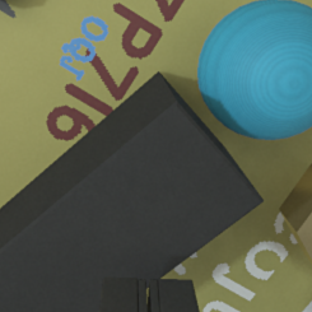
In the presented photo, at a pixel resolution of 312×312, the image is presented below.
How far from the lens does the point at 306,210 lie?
0.158m

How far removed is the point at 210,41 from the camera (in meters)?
0.131

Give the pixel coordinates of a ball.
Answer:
(272, 69)

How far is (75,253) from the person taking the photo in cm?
12.3

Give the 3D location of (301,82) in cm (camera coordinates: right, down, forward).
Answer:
(3.4, -1.7, 12.0)

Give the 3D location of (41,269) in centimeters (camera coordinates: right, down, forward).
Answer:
(-2.9, 2.9, 12.3)

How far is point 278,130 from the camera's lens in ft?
0.423

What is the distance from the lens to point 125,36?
0.149 metres

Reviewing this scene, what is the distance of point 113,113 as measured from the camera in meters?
0.151

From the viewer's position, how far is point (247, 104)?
0.408ft

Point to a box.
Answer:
[102, 222]

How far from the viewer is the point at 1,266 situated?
0.401 feet
